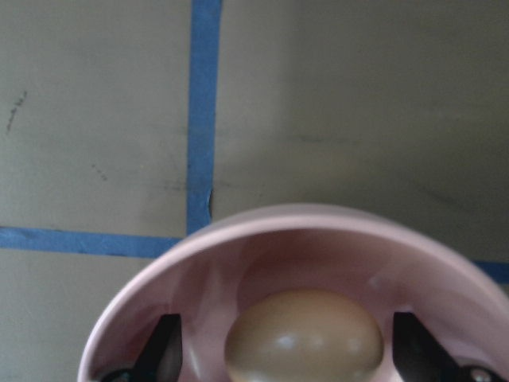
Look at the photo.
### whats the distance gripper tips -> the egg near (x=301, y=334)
Around 0.038 m.

